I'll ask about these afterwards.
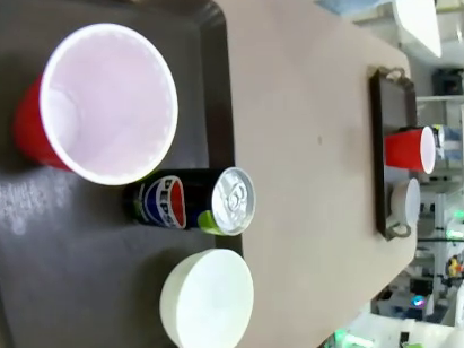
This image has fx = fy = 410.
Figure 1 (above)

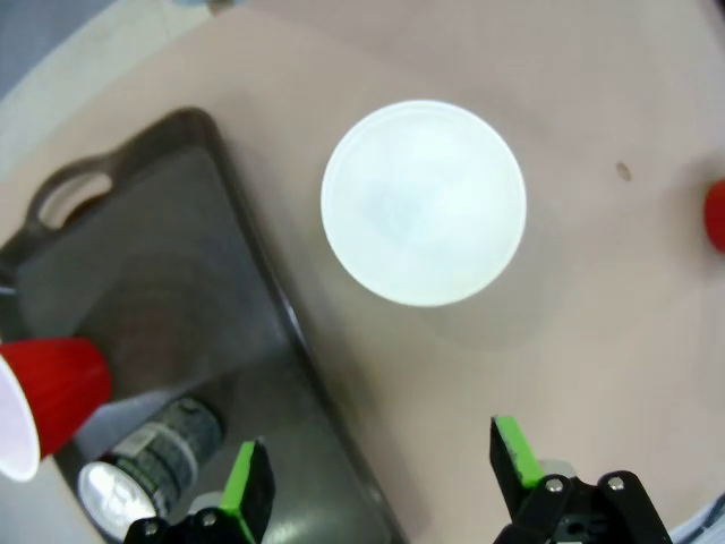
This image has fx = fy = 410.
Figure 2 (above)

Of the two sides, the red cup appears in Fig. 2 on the left.
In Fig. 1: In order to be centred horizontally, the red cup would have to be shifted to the left.
